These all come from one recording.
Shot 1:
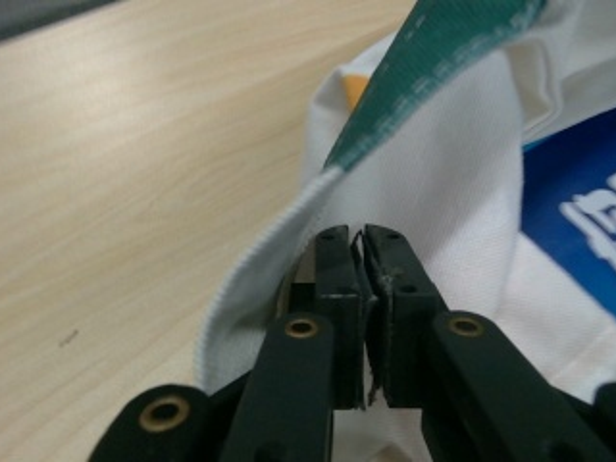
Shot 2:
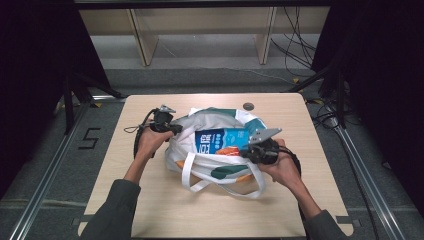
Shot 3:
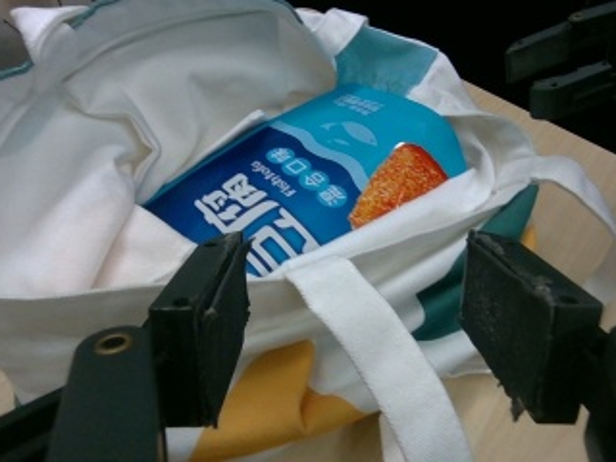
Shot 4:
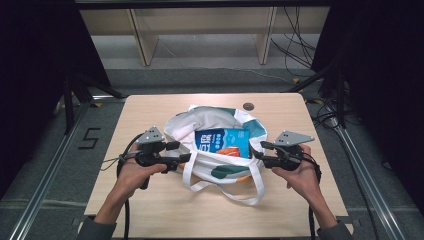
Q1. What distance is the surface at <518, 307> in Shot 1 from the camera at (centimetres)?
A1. 11.9

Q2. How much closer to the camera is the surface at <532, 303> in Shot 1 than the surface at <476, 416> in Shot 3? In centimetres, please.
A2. 13.3

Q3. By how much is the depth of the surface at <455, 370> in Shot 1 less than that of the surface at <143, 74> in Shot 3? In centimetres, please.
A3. 19.0

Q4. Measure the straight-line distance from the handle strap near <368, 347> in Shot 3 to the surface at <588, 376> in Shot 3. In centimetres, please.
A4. 7.6

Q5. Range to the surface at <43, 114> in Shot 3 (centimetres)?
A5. 20.5

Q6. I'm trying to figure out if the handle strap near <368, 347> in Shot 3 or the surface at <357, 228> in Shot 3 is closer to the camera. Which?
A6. handle strap near <368, 347> in Shot 3

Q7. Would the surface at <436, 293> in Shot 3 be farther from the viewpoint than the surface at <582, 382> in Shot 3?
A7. Yes.

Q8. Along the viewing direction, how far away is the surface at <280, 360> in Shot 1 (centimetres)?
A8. 6.3

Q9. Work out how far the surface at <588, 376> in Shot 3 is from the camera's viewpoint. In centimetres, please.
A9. 6.6

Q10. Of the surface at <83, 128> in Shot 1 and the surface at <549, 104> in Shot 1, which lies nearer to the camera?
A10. surface at <549, 104> in Shot 1

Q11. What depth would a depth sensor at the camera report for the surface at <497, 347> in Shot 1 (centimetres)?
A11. 6.4

